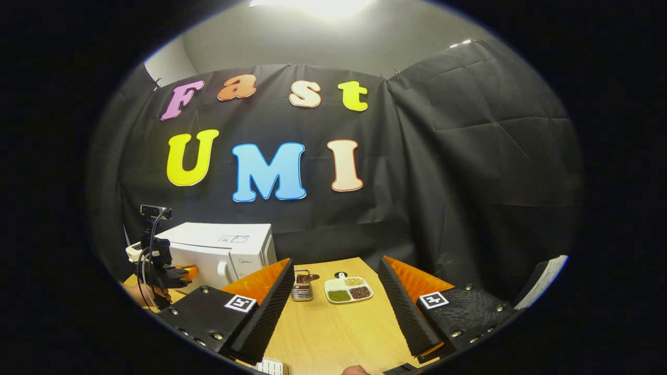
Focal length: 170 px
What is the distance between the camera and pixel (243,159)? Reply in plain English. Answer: Its depth is about 67.9 centimetres.
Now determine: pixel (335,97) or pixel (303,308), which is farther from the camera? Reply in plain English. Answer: Pixel (335,97) is the farther one.
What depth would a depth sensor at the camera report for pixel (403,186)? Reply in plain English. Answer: Around 83.8 centimetres.
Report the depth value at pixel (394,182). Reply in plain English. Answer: I'd say 85.7 centimetres.
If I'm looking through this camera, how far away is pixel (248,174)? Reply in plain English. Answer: About 68.8 centimetres from the camera.
